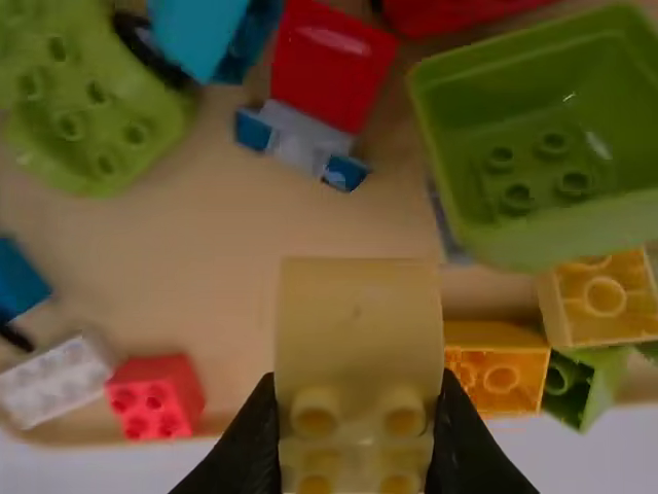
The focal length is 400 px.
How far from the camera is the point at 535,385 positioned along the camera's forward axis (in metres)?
0.156

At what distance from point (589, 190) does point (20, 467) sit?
32.0 centimetres

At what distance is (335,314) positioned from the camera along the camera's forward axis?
3.07 inches

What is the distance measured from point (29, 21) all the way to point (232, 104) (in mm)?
63

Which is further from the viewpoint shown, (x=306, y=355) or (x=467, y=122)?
(x=467, y=122)

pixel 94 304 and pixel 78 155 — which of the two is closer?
pixel 78 155

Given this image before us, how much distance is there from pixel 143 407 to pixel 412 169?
0.156 m

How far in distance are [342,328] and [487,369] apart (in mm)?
103

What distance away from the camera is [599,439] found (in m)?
0.195

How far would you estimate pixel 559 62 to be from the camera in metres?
0.122

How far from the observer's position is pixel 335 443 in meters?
0.072

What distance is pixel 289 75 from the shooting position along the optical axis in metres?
0.121

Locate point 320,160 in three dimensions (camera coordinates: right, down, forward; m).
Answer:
(-0.006, -0.031, 0.139)

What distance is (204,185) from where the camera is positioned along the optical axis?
0.525 feet

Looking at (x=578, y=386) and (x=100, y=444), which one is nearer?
(x=578, y=386)

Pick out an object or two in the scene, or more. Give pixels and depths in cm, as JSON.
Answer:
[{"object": "red block", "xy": [159, 395], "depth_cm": 17.6}, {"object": "white block", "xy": [51, 382], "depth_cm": 19.2}, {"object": "yellow block", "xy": [359, 341], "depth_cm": 7.6}]

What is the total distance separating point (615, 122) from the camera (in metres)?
0.116

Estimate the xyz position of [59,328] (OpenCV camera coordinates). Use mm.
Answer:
(-135, 38, 192)
